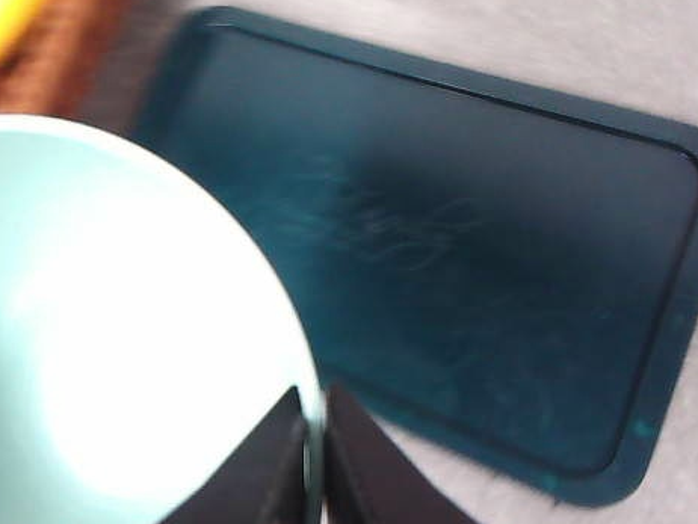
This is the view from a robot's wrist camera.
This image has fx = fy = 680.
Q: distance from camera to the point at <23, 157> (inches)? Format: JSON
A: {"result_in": 5.0}
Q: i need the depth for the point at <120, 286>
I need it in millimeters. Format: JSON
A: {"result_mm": 159}
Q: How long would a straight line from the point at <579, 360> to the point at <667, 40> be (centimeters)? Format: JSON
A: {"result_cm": 14.4}
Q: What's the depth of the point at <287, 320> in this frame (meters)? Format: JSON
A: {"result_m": 0.108}
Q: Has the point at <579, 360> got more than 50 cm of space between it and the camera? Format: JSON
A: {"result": false}
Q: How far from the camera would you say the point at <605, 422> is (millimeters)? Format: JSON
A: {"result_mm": 274}
